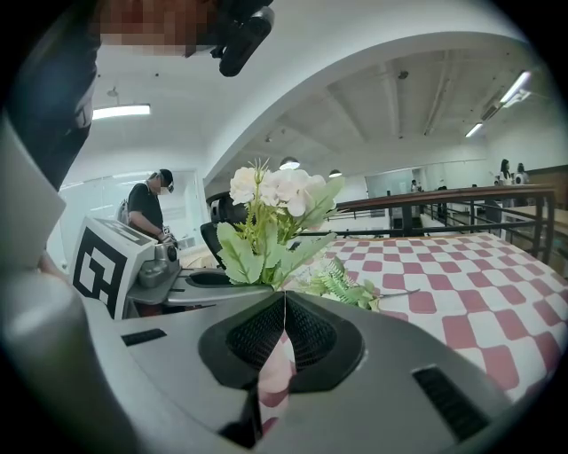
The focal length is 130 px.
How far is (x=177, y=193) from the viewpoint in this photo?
115.93 inches

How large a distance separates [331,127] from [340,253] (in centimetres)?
473.8

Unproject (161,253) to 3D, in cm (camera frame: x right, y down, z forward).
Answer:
(-13.5, 3.0, 11.5)

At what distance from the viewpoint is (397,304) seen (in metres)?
0.229

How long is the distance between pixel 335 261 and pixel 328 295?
0.077m

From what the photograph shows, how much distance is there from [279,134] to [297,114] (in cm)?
86.1

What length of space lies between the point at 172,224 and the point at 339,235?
3992mm

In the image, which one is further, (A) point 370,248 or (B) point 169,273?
(A) point 370,248

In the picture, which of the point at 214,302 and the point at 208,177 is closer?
the point at 214,302

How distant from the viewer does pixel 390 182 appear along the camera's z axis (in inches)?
211.26

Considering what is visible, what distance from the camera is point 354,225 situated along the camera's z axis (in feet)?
20.615

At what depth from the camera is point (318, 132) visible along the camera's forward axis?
3.950 meters

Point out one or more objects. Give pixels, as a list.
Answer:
- person (150, 208)

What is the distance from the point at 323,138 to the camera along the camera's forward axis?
435.7 centimetres

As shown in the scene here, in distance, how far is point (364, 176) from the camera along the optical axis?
18.791ft

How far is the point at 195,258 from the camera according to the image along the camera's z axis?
1029 mm

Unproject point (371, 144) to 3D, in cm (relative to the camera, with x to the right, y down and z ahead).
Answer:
(376.0, -357.1, 471.8)

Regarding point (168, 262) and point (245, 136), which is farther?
point (245, 136)
